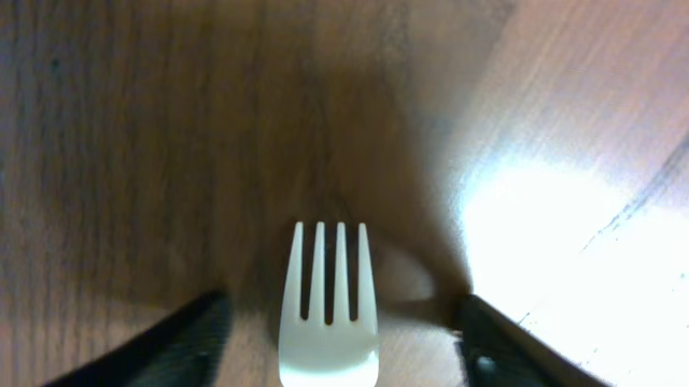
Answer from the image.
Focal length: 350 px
Query: How far away does the spot at column 368, row 174 sit from the point where this was shot? I need it in centimeters. Round it. Don't use digits.
Result: eight centimetres
Query: What distance is the spot at column 314, row 84 from the camera at? I need it in centimeters. Round it. Don't use digits.
Result: seven centimetres
Query: Find out if the spot at column 477, row 75 is farther than 20 centimetres from the camera
(yes/no)
Result: no
Query: Roughly how far is the spot at column 477, row 75 from the spot at column 368, row 174 in the actual scene? I need it in centimeters. Round it. Don't use digits.
Result: three centimetres
Query: From this vantage point, how far off is the spot at column 411, row 124? I need it in centimeters. Round it. Don't use digits.
Result: eight centimetres
Query: the depth at the spot at column 377, row 128? I need it in centimeters. Round it. Don't use digits.
Result: eight centimetres
Query: What depth does the camera see the spot at column 306, row 181 at? I need it in centimeters. Round it. Don't use digits.
Result: eight centimetres
Query: For this image, determine the depth of the spot at column 50, row 252. I need it in centimeters. Round it. Don't use digits.
Result: nine centimetres
